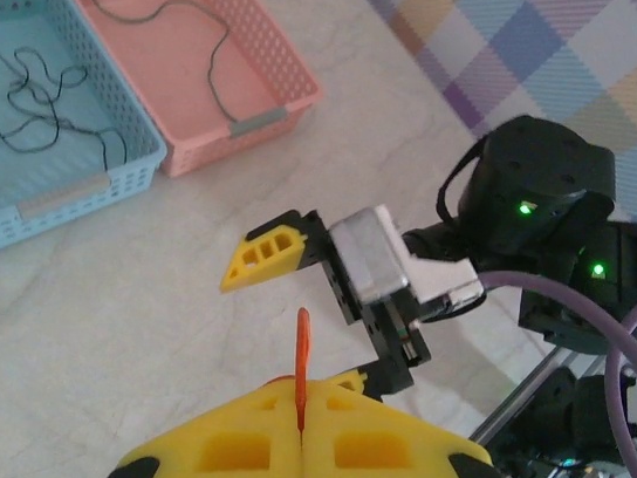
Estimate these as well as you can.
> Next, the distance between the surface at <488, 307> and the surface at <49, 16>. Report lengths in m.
0.665m
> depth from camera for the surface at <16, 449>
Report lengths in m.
0.374m
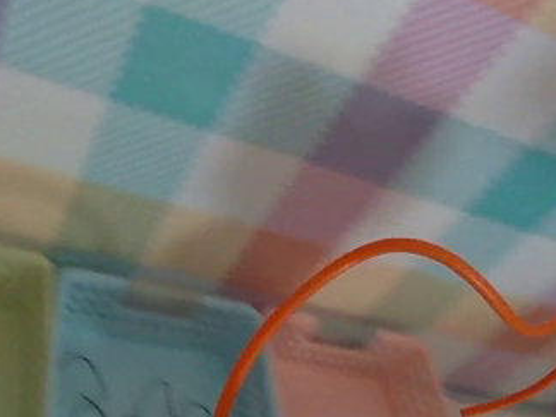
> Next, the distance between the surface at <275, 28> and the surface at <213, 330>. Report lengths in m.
0.322m
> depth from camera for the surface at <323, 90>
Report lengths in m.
0.547m
